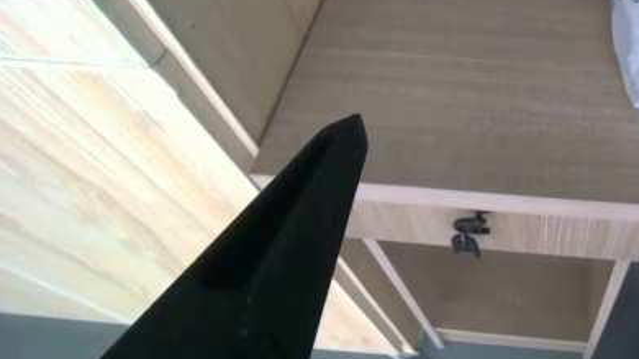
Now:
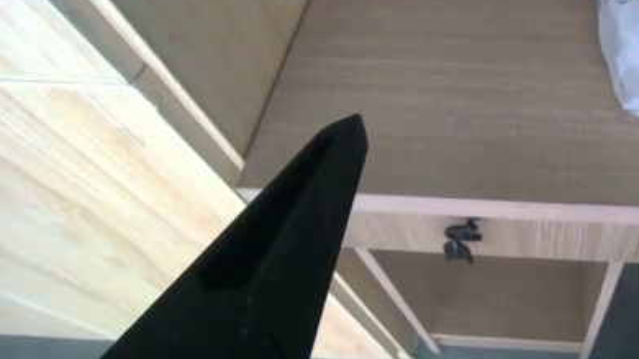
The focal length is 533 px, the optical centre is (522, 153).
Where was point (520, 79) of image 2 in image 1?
[532, 75]
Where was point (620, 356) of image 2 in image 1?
[623, 357]
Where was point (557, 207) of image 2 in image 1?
[566, 202]
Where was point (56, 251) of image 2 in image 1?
[73, 232]
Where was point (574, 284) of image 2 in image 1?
[580, 282]
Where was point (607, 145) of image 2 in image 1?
[616, 142]
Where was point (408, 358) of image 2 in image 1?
[413, 352]
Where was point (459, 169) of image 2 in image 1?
[469, 162]
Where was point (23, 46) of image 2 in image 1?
[51, 28]
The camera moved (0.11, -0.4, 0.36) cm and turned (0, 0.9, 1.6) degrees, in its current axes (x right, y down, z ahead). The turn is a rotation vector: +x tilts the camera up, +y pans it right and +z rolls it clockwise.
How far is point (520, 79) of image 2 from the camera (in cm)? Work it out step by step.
Same point in image 1: (532, 75)
Lens distortion: small
Corrected for the turn = (532, 75) rotated by (0, -0.9, -1.6) degrees = (521, 75)
Disparity in y = 75 − 79 = -4 px, too small to triangulate
Depth by eye ≈ 45.5 cm
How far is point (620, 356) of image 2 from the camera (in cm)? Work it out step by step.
Same point in image 1: (623, 357)
Lens distortion: small
Corrected for the turn = (623, 357) rotated by (0, -0.9, -1.6) degrees = (620, 354)
Disparity in y = 354 − 356 = -2 px, too small to triangulate
Depth by eye ≈ 101.1 cm
